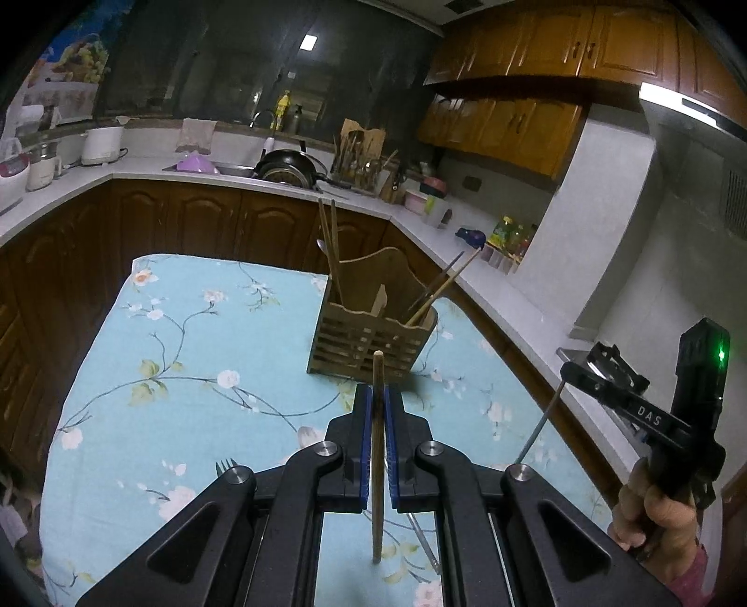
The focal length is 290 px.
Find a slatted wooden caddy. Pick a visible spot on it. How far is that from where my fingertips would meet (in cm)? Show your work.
Where the fingertips would meet: pixel (371, 397), depth ~ 13.1 cm
Slatted wooden caddy: pixel (351, 331), depth ~ 40.7 cm
Ahead = object depth - fingertip depth = 40.7 - 13.1 = 27.6 cm
Right of the fingertips ~ -2.9 cm
Down from the fingertips ~ -2.0 cm
Total distance = sqrt(ahead**2 + right**2 + down**2) = sqrt(27.6**2 + (-2.9)**2 + (-2.0)**2) = 27.8 cm
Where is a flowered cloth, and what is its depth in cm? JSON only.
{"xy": [193, 376], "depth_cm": 35.1}
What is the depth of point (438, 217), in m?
1.640
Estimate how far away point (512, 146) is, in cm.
108.8
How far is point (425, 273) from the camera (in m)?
1.233
